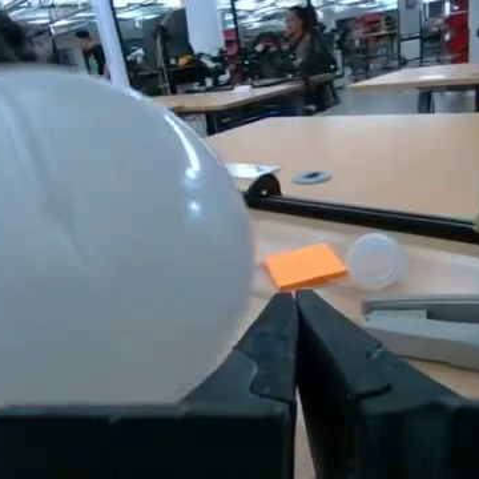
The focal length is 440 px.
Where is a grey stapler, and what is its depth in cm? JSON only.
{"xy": [467, 331], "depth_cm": 30.8}
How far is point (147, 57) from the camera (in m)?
3.69
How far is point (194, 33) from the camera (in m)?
3.79
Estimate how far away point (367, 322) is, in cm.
33.8
